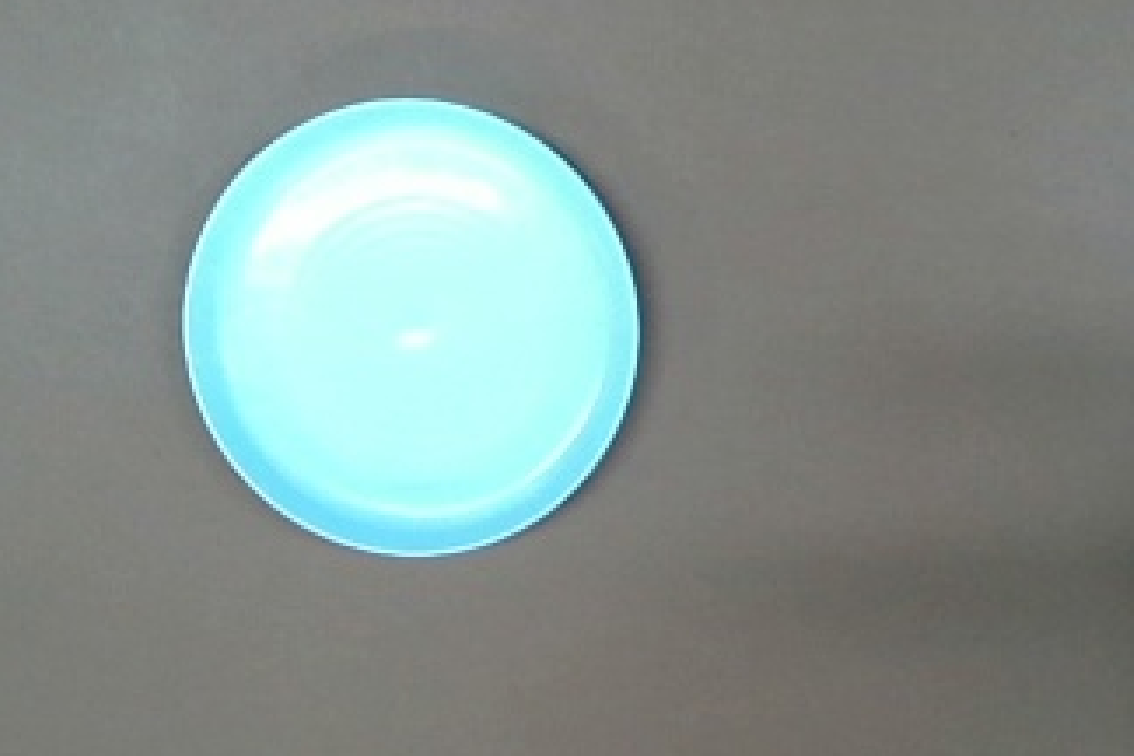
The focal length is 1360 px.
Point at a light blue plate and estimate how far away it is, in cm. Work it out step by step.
Position in the image: (407, 285)
Endpoints: (411, 99), (411, 554)
Span in pixels = 554 − 99 = 455 px
True span ≈ 18.6 cm
Distance from the camera = focal length × true span ÷ span in pixels = 1360 × 18.6 ÷ 455 = 55.6 cm
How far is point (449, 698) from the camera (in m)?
0.593
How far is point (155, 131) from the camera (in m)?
0.561
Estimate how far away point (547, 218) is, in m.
0.555
